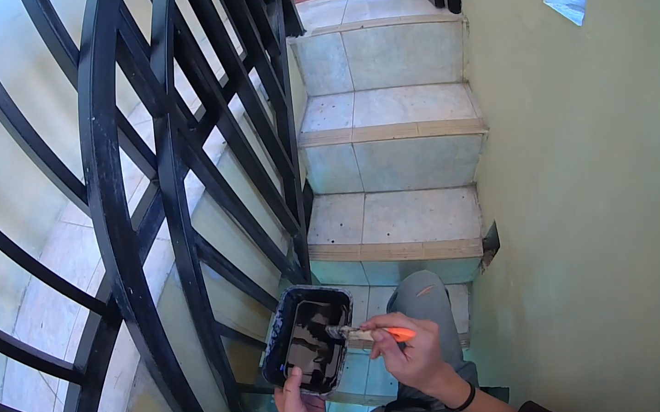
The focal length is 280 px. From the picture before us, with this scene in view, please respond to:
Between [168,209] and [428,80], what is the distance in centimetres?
91.6

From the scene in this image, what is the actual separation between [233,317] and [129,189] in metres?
0.378

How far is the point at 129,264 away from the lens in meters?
0.263

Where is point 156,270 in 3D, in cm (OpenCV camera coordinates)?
(-27.5, 10.9, 38.5)

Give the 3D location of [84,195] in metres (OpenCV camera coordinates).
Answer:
(-0.277, -0.006, 0.231)

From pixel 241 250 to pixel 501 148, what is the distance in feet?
2.270

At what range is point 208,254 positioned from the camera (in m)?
0.418

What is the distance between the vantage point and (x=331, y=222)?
101.5 centimetres

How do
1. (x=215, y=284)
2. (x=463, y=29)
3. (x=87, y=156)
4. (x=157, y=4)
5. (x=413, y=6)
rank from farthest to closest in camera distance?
(x=413, y=6) > (x=463, y=29) > (x=215, y=284) > (x=157, y=4) > (x=87, y=156)

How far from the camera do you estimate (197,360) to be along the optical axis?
0.421 metres

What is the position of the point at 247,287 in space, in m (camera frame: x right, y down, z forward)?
(-0.162, 0.166, 0.536)

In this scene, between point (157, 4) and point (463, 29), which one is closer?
point (157, 4)

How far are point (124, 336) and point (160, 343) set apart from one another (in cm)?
8.8

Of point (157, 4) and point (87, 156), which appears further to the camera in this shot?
point (157, 4)

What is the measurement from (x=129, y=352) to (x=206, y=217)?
10.99 inches

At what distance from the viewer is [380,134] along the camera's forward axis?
819 mm

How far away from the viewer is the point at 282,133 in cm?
71.2

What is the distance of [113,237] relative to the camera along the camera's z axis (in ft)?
0.794

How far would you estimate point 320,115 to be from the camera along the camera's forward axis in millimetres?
940

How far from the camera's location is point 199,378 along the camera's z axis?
421 mm

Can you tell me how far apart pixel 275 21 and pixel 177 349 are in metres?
0.805

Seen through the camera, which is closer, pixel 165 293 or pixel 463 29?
pixel 165 293

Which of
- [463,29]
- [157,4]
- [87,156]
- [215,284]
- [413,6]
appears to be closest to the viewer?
[87,156]
